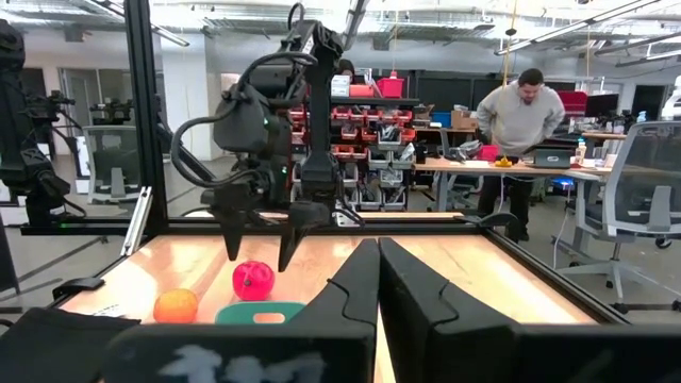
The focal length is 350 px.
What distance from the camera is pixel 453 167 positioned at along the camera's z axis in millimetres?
2269

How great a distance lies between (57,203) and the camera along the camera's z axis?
736mm

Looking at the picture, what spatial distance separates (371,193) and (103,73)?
163.96 inches

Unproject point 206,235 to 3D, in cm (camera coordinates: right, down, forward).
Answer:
(-29.1, 9.2, 73.8)

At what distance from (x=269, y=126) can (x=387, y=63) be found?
4.72m

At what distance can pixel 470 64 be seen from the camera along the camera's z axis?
4744mm

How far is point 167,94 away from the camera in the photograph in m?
4.88

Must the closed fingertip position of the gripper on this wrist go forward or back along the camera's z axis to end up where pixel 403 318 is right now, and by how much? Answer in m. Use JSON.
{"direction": "back", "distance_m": 0.036}

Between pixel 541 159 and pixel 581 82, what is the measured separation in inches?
118.72

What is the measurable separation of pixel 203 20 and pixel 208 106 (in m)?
1.14

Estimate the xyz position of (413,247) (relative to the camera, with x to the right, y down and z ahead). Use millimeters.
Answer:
(143, 109, 690)

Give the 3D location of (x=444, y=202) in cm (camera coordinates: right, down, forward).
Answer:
(81.3, 7.8, 273.0)

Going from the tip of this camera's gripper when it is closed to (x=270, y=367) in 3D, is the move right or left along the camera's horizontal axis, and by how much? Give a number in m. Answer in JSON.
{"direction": "left", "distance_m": 0.018}

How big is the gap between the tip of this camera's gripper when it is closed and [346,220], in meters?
0.67

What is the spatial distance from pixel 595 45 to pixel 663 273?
3.64 metres

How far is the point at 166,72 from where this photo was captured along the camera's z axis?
4.84 meters

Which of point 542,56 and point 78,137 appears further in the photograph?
point 542,56

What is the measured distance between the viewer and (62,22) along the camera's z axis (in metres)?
4.33

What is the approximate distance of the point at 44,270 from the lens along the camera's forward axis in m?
2.29

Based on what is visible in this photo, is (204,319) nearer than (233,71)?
Yes

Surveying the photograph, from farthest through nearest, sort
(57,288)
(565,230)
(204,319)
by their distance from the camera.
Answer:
(565,230)
(57,288)
(204,319)

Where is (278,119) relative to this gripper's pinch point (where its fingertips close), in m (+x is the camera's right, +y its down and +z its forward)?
(-0.090, -0.110, 0.318)

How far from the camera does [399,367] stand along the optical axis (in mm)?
78

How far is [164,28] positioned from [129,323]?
17.634 ft

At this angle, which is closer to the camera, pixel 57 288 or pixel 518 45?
pixel 57 288

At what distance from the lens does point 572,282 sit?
0.51 metres

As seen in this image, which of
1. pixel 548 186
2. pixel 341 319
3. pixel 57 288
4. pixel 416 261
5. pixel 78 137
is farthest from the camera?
pixel 548 186
